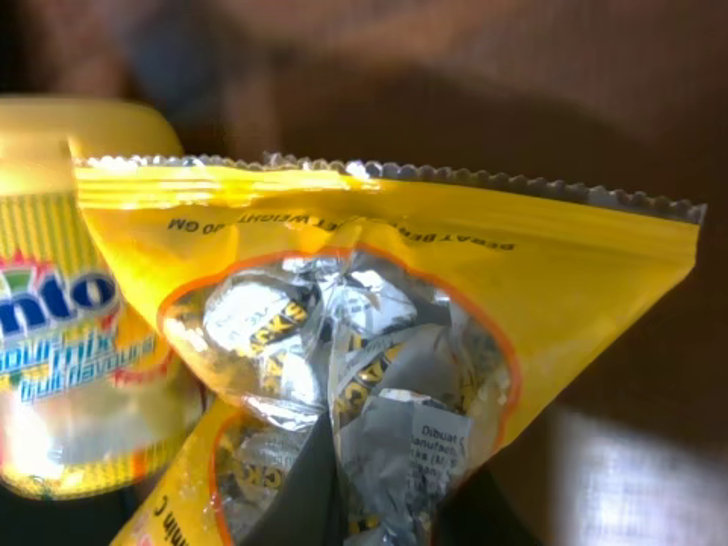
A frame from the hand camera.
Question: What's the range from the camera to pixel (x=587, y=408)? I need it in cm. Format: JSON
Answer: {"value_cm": 9.3}

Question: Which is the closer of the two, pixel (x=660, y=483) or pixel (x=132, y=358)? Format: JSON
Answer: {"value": "pixel (x=660, y=483)"}

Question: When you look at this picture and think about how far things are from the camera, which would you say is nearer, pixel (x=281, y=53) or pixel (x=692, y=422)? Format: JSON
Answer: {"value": "pixel (x=692, y=422)"}

